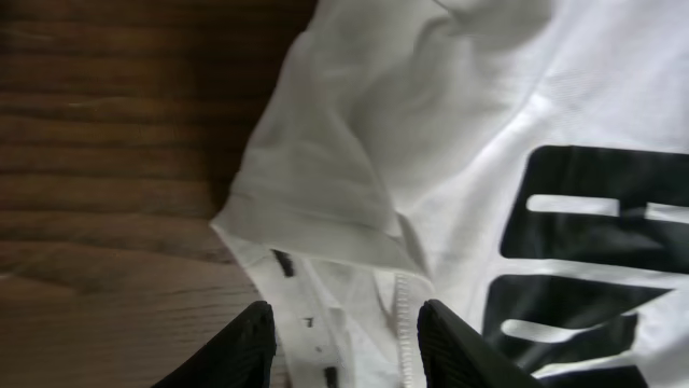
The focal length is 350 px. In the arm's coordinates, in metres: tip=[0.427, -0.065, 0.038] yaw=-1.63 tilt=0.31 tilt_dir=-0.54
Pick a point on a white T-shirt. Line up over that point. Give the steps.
White T-shirt: at (463, 177)
Where the gripper would land: (329, 262)
Error right in the image ~ 0.052 m
Error up in the image ~ 0.033 m
Image right, in the arm's axes = (cos(yaw), sin(yaw)) = (cos(-1.63), sin(-1.63)) = (-0.059, -0.998)
Image up, in the arm's axes = (-sin(yaw), cos(yaw)) = (0.998, -0.059)
Move = error right * image right + error up * image up = 0.052 * (-0.059, -0.998) + 0.033 * (0.998, -0.059) = (0.030, -0.054) m
New position = tip + move = (0.427, -0.065) + (0.030, -0.054) = (0.457, -0.119) m
Length of the move = sqrt(0.030**2 + (-0.054)**2) = 0.062 m
Already lined up (within 0.02 m)? 0.062 >= 0.02, so no
